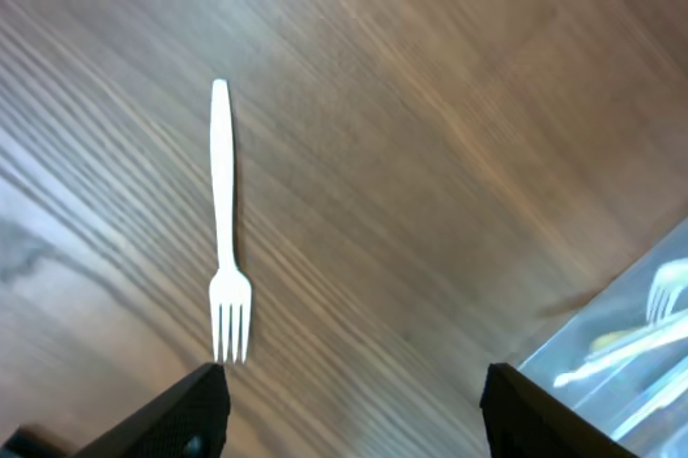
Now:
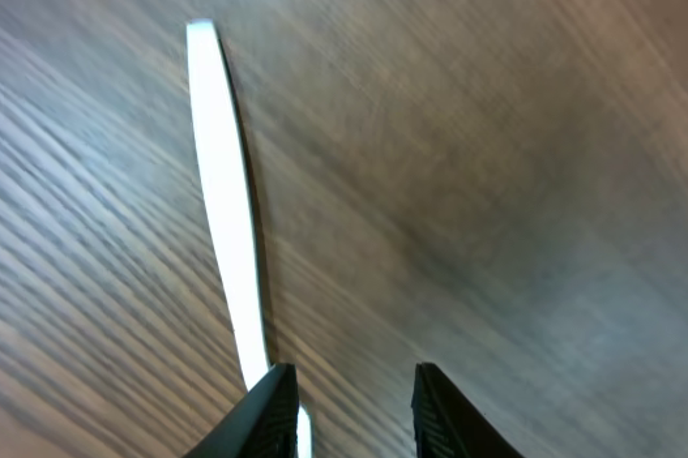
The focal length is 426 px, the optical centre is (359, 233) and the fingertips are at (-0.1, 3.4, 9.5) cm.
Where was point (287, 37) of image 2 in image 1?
[262, 83]
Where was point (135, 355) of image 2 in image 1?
[192, 251]
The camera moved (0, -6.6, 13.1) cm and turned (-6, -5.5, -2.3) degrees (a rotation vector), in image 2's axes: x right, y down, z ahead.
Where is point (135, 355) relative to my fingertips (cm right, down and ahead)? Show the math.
Match in image 1: (192, 251)
Lens distortion: small
Corrected for the turn = (192, 251) rotated by (6, 5.5, 2.3) degrees = (238, 201)
Shift in y = 201 - 355 = -154 px
Pixels from centre = 201 - 233 = -32 px
Depth = (focal length × move down - pixels from centre × move ahead) / shift = (426 × (-6.6) - (-32) × 13.1) / (-154) = (-2811.6 - (-419.2)) / (-154) = -2392.4 / (-154) = 15.5 cm
Right of the camera ≈ -8.3 cm
Down from the camera ≈ 4.5 cm
From the fingertips = (right, down, depth) - fingertips = (-8.3, 4.5, 15.5) - (-0.1, 3.4, 9.5) = (-8.2, 1.1, 6.0) cm
Between the fingers? no
